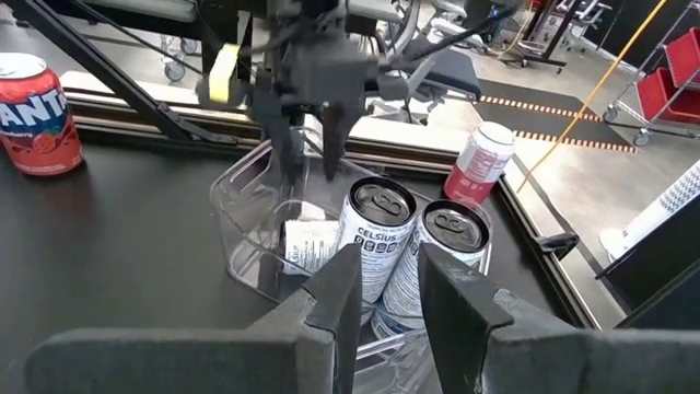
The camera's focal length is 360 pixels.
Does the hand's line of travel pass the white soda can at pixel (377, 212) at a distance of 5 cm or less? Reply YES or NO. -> YES
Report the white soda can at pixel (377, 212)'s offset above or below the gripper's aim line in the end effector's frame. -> down 4 cm
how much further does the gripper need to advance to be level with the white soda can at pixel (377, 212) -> 12 cm
